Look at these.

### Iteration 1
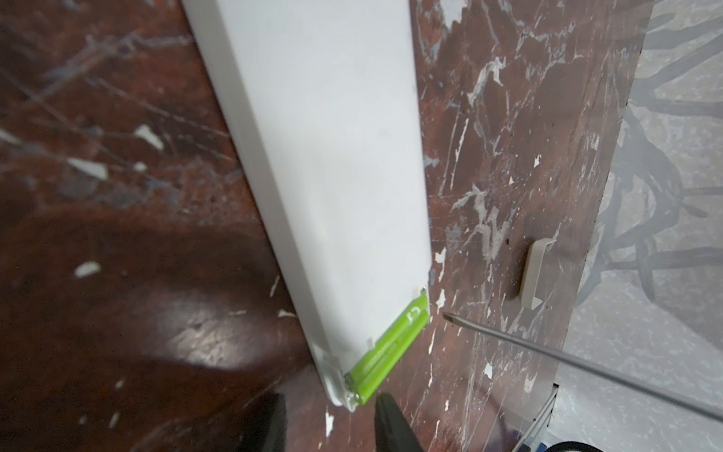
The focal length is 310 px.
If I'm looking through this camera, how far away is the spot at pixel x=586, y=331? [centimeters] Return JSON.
{"estimate_cm": 59.7}
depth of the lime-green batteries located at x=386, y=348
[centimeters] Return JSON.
{"estimate_cm": 10.9}
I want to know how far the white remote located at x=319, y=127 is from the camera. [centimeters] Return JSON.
{"estimate_cm": 6.8}

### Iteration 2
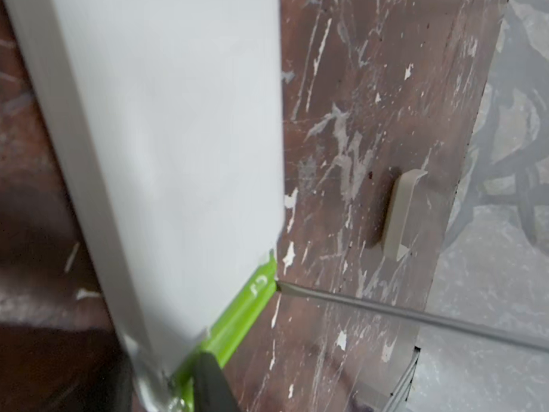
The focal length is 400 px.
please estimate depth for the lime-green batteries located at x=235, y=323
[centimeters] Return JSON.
{"estimate_cm": 11.2}
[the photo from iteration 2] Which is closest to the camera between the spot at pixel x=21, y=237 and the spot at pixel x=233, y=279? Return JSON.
{"estimate": "spot at pixel x=21, y=237"}
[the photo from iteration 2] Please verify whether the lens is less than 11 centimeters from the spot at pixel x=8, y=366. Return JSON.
{"estimate": true}
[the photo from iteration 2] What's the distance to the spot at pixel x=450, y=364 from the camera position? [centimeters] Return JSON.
{"estimate_cm": 70.7}
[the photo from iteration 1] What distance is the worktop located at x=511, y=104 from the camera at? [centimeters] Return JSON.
{"estimate_cm": 18.8}
